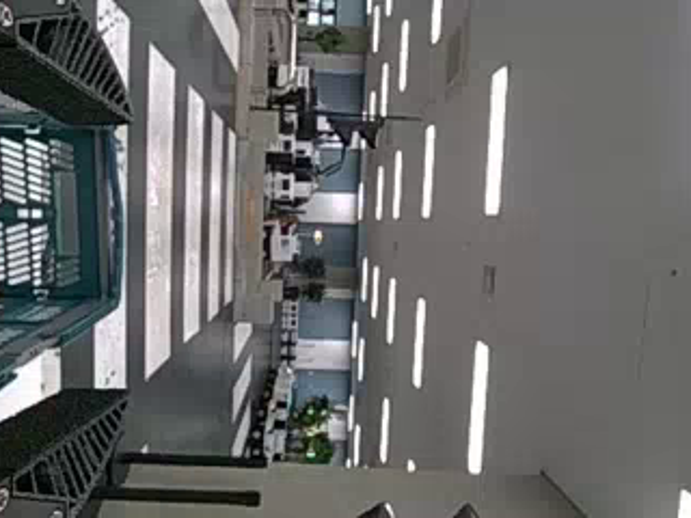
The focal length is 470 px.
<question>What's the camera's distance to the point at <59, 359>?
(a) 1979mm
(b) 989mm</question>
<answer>a</answer>
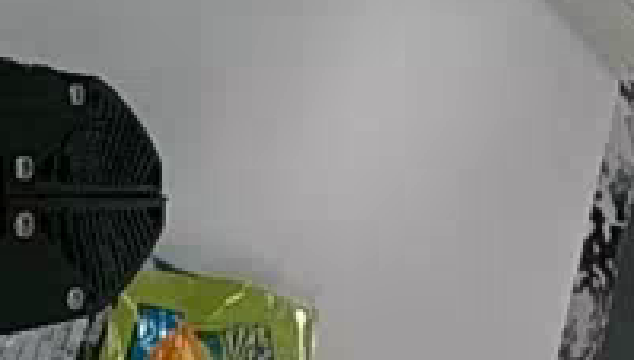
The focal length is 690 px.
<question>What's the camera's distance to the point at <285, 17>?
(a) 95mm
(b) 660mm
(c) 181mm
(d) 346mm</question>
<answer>d</answer>
